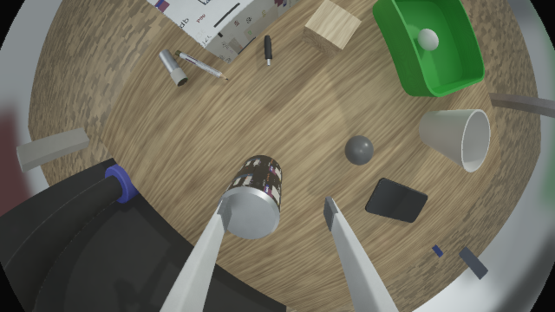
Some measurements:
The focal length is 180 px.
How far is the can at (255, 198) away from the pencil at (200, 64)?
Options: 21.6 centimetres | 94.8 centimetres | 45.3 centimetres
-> 21.6 centimetres
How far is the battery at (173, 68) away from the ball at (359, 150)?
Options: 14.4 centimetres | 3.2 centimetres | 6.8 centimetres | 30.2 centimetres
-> 30.2 centimetres
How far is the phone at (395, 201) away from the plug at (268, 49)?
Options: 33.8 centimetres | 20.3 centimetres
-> 33.8 centimetres
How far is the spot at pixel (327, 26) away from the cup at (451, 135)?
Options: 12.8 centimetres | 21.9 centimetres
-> 21.9 centimetres
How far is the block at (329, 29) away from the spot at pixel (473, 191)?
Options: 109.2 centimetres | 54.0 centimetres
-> 54.0 centimetres
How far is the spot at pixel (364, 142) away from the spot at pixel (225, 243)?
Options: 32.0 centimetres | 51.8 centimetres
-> 32.0 centimetres
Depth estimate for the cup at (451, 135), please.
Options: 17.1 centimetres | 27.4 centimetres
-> 17.1 centimetres
